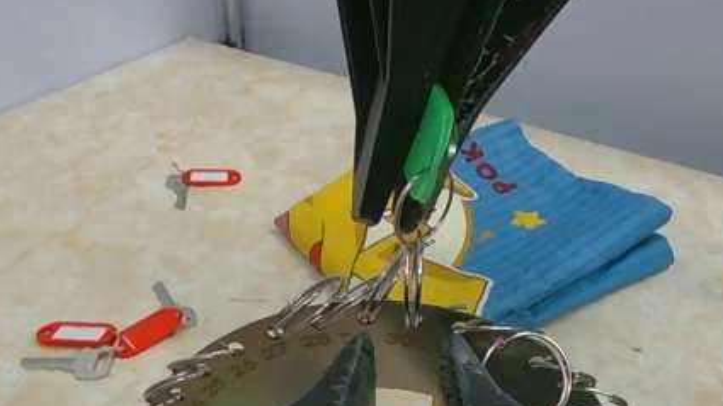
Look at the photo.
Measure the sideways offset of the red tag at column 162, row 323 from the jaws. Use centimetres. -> left 15.4 centimetres
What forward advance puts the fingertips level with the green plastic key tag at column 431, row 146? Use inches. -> 1.2 inches
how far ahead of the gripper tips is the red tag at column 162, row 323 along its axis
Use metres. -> 0.159 metres
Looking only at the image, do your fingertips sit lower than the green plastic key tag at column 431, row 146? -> yes
